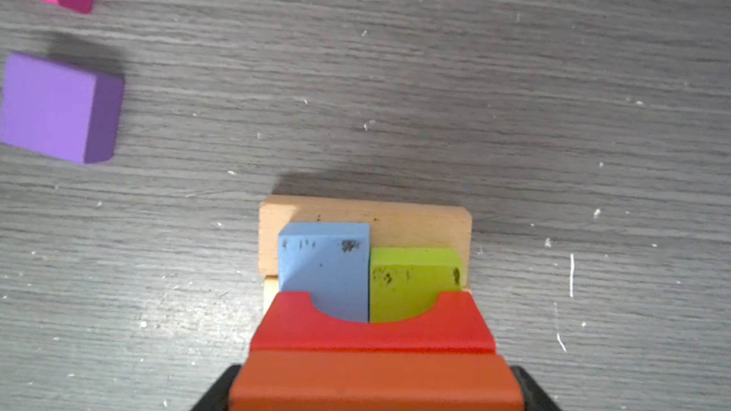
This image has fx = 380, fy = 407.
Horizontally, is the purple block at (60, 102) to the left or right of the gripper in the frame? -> left
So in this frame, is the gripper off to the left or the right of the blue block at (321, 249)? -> right
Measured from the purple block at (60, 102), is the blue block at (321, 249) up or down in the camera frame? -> down
